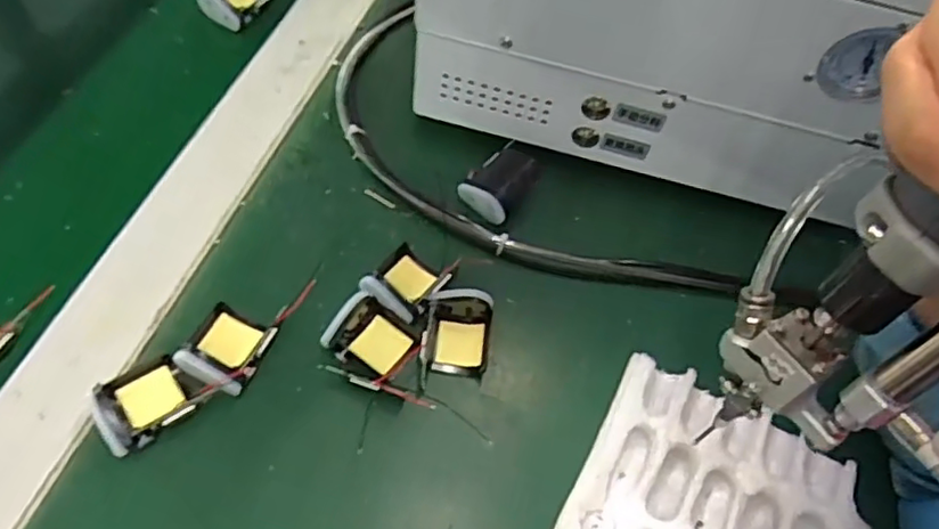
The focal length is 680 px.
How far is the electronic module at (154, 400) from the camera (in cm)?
33.1
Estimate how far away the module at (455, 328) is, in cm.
36.8
